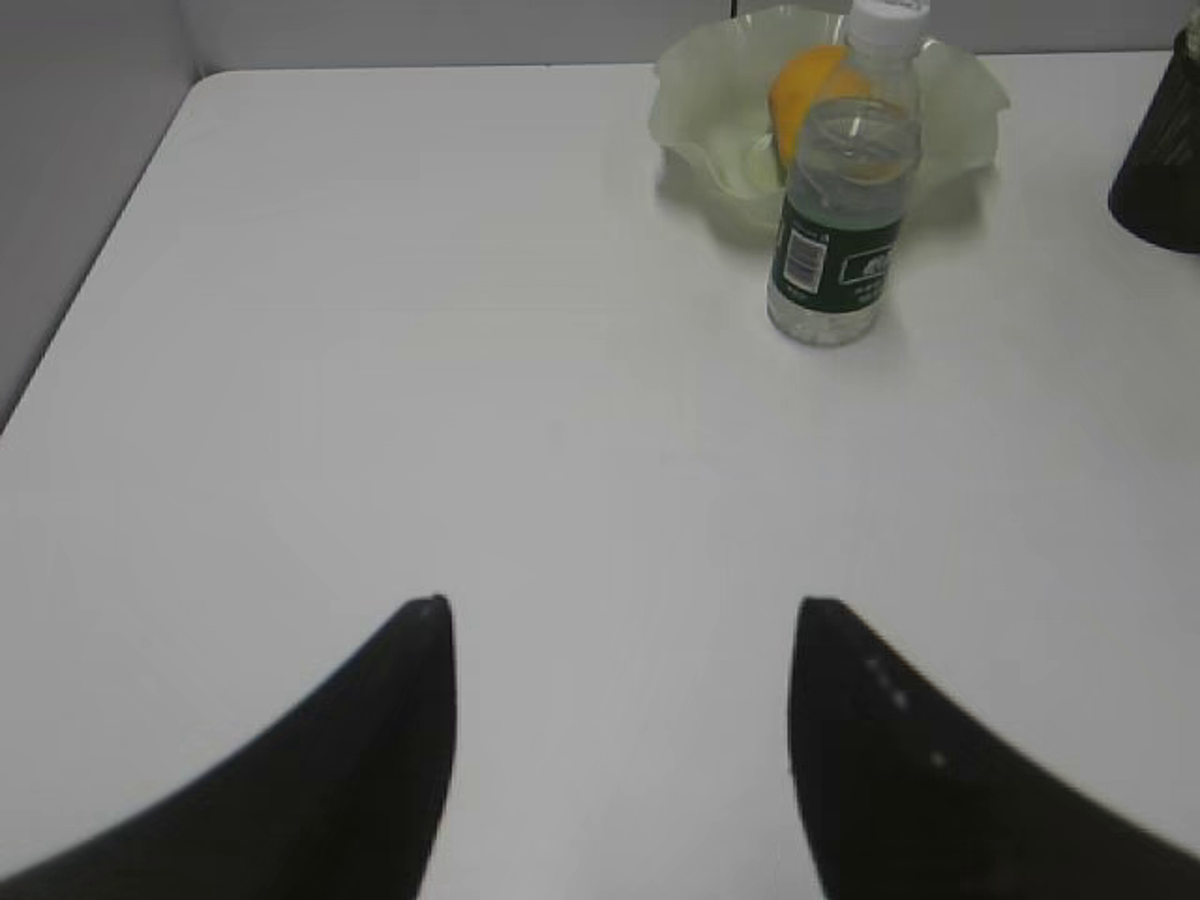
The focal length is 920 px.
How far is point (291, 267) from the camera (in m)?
0.534
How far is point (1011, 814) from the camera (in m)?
0.072
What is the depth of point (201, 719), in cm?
35.3
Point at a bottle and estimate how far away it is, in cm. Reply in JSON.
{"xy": [852, 177], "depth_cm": 41.2}
